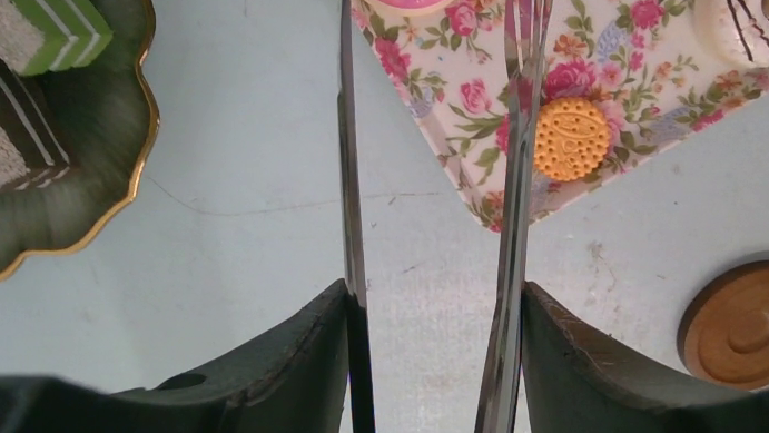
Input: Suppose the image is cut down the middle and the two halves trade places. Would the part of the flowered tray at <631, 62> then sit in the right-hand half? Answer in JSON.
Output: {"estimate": "no"}
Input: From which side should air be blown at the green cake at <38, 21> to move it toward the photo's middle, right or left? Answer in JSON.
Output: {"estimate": "left"}
